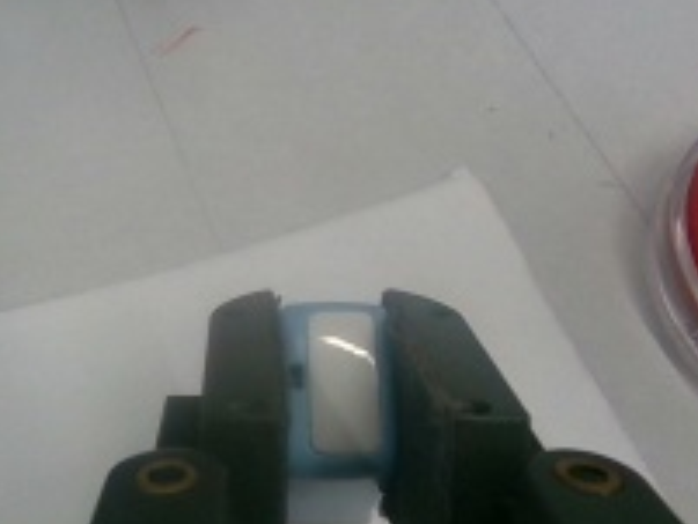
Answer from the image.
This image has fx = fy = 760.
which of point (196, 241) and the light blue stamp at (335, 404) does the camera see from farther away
That would be point (196, 241).
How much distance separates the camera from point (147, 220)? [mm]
Close to 156 mm.
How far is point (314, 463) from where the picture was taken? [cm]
Roughly 8.7 cm from the viewpoint.
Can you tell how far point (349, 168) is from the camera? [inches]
Approximately 6.7 in.
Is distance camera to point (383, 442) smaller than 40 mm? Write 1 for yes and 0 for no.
0
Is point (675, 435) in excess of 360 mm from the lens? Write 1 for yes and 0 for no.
0
